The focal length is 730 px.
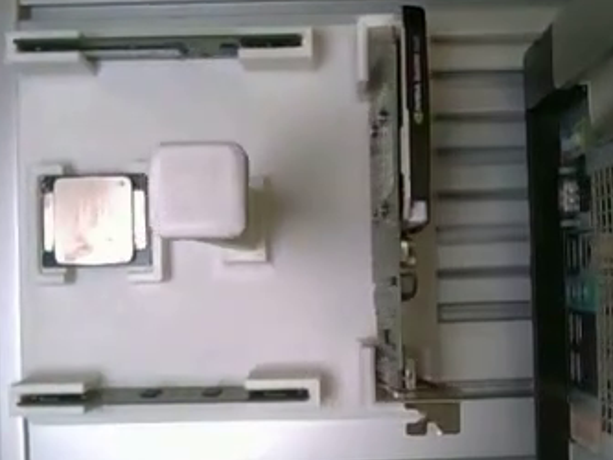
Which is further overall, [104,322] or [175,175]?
[104,322]

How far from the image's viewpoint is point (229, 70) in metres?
0.368

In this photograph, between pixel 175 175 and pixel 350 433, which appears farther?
pixel 350 433

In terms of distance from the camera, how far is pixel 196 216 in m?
0.220

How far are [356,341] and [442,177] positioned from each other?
3.71 inches

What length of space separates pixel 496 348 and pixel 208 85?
0.196 meters

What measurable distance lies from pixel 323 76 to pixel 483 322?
14.8 centimetres

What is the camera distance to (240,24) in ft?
1.240

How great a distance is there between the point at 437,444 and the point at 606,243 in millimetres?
135

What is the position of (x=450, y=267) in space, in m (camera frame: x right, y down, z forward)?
(0.073, 0.020, 0.367)

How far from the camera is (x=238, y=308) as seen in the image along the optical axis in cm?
35.9

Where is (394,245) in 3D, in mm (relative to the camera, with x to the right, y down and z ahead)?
(36, 7, 292)

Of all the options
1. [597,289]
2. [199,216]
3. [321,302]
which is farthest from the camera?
[321,302]

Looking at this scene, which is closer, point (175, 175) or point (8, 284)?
point (175, 175)

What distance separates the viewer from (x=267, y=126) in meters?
0.364

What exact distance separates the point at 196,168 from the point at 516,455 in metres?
0.236

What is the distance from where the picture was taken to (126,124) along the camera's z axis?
1.205ft

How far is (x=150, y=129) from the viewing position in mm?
366

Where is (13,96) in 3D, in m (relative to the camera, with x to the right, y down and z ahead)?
(-0.148, -0.067, 0.377)

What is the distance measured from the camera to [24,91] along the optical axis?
37.2cm

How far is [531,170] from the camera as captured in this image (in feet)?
1.157

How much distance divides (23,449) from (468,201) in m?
0.259

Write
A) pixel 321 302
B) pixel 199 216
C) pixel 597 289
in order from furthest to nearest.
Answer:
1. pixel 321 302
2. pixel 597 289
3. pixel 199 216
